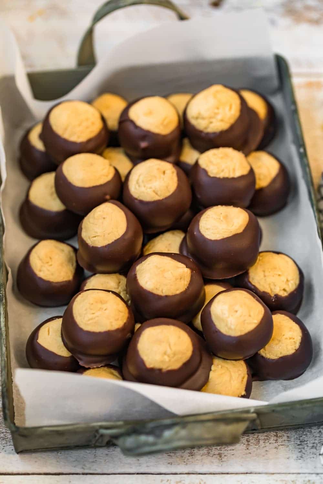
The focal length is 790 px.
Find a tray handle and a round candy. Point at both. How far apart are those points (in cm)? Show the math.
Tray handle: pixel (177, 432), depth ≈ 31.1 cm
Round candy: pixel (167, 356), depth ≈ 32.0 cm
Offset across the image ≈ 2.9 cm
Depth offset = 32.0 - 31.1 = 0.9 cm
Straight-line distance = sqrt(offset across the image^2 + depth offset^2) = sqrt(2.9^2 + 0.9^2) = 3.0 cm
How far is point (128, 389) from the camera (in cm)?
32.0
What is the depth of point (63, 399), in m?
0.328
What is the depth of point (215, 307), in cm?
33.4
